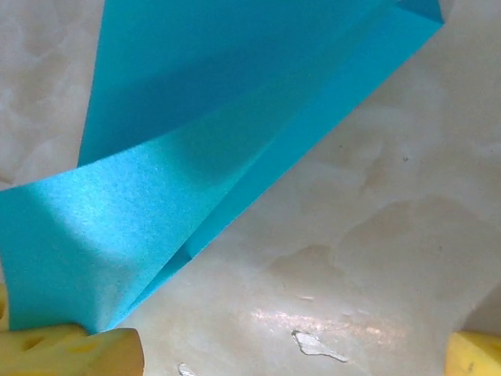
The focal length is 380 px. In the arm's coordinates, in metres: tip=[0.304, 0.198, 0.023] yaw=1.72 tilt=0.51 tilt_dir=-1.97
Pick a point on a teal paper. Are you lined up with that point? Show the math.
Teal paper: at (228, 71)
Spot straight below the gripper: (317, 321)
Offset right in the image ≈ -0.024 m
Offset up in the image ≈ 0.068 m
Image right, in the arm's axes = (cos(yaw), sin(yaw)) = (cos(1.72), sin(1.72)) = (-0.149, 0.989)
Image up, in the arm's axes = (-sin(yaw), cos(yaw)) = (-0.989, -0.149)
Move = offset right × image right + offset up × image up = -0.024 × (-0.149, 0.989) + 0.068 × (-0.989, -0.149) = (-0.064, -0.034) m
New position = tip + move = (0.304, 0.198) + (-0.064, -0.034) = (0.240, 0.164) m
Length of the move = √((-0.064)² + (-0.034)²) = 0.072 m
Lined up (within 0.02 m)? 0.072 ≥ 0.02, so no
